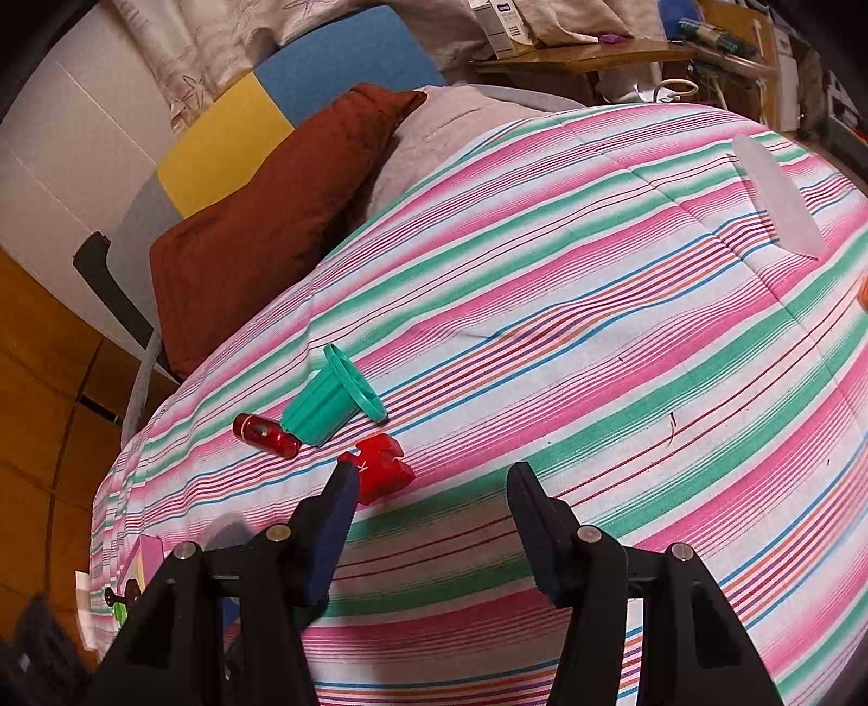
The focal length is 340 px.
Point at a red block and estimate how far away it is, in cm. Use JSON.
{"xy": [383, 470], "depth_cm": 17.2}
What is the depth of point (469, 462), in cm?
17.0
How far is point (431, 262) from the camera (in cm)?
25.8
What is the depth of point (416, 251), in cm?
27.2
